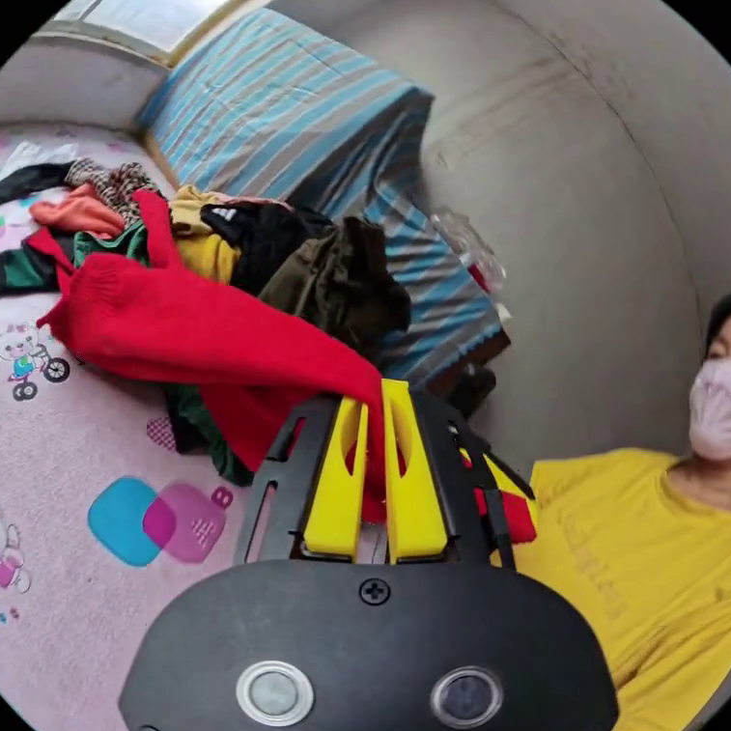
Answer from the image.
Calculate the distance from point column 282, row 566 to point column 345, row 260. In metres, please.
roughly 0.722 m
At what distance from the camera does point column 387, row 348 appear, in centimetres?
roughly 103.1 cm
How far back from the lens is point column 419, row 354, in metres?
roughly 1.028 m
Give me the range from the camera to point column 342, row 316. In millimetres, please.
roughly 743 mm
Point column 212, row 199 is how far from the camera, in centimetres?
roughly 66.2 cm
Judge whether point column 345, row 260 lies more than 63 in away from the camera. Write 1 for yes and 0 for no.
0
